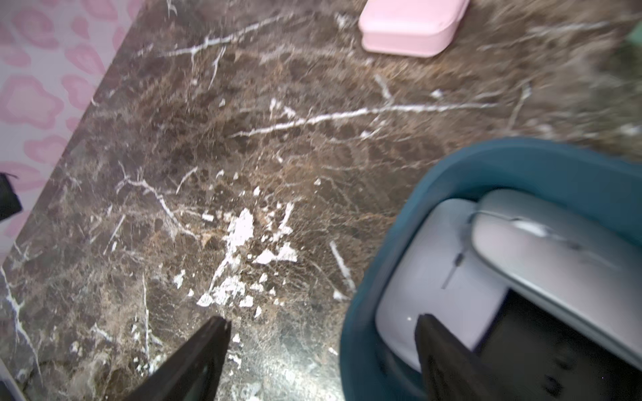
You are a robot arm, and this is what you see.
Input: How far is the box @ (520, 156) from where the fingertips are? Use centimetres. Just the number.
Output: 13.2
